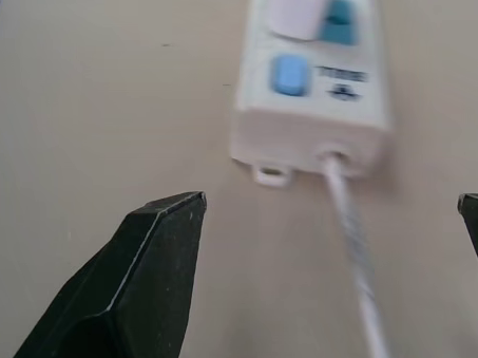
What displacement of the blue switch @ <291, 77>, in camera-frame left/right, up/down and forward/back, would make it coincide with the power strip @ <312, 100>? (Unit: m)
0.008 to the right / 0.009 down / 0.000 back

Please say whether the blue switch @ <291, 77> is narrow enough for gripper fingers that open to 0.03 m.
Yep.

